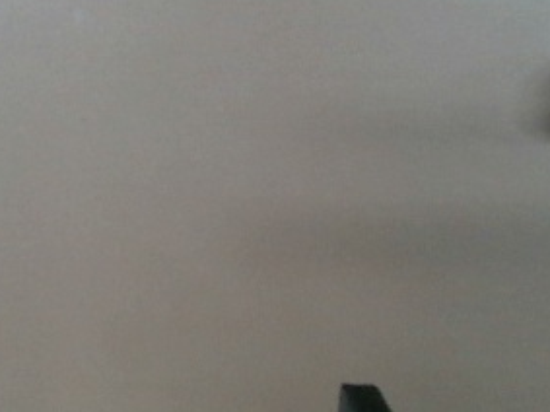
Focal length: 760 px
The spot at pixel (414, 0) is at a depth of 24.5 inches.
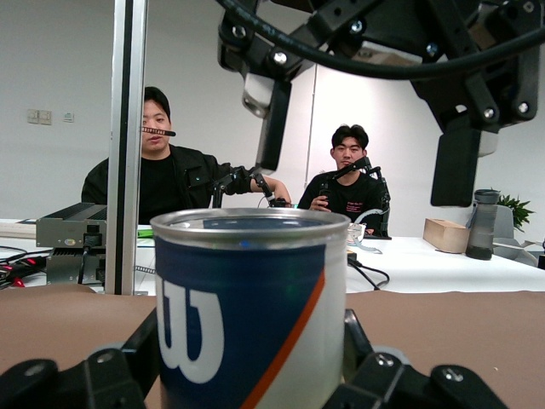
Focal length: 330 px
The spot at pixel (189, 314) is at a depth of 3.8 inches.
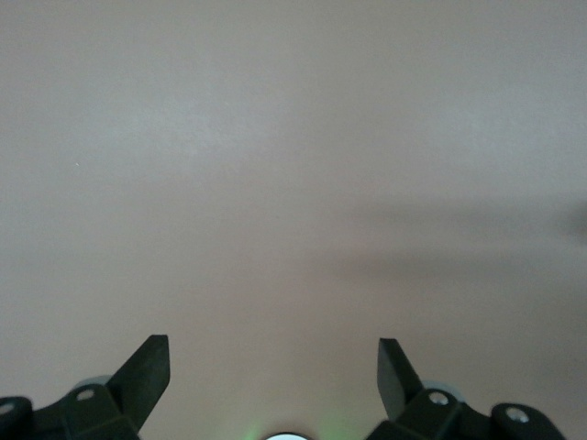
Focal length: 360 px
The spot at pixel (56, 242) is at a depth of 25.6 inches.
